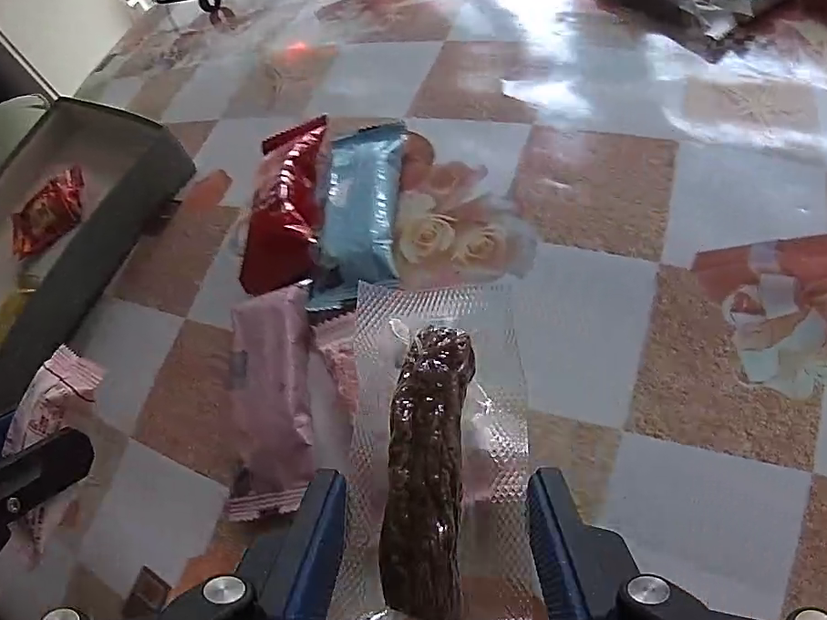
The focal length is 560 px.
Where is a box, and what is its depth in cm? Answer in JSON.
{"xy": [139, 178], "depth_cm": 26.5}
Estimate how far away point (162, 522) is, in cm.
20.2
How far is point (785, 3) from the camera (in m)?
0.233
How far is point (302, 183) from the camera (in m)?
0.235
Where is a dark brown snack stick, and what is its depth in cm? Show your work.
Position in the image: (418, 528)
Endpoints: (389, 474), (461, 478)
Span in pixels = √((461 − 389)² + (478 − 474)²) = 72 px
Real span ≈ 1.5 cm
Distance from the camera = focal length × real span ÷ span in pixels = 560 × 1.5 ÷ 72 = 11.7 cm
